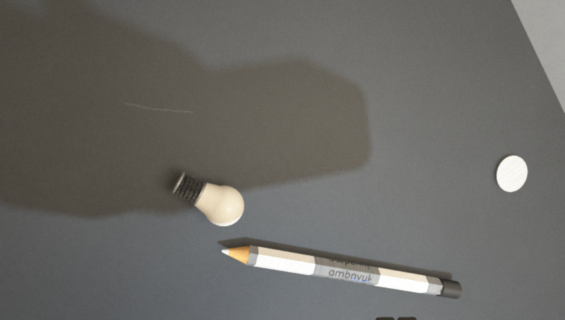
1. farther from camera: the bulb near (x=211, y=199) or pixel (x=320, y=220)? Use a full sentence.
Out of the bulb near (x=211, y=199) and pixel (x=320, y=220), the one further from the camera is pixel (x=320, y=220).
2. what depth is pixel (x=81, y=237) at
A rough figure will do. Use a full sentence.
From the look of it, pixel (x=81, y=237) is 180 mm from the camera.
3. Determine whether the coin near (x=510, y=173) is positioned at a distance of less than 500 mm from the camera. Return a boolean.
True
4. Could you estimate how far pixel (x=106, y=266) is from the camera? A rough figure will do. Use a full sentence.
Relative to the camera, pixel (x=106, y=266) sits at a depth of 184 mm.
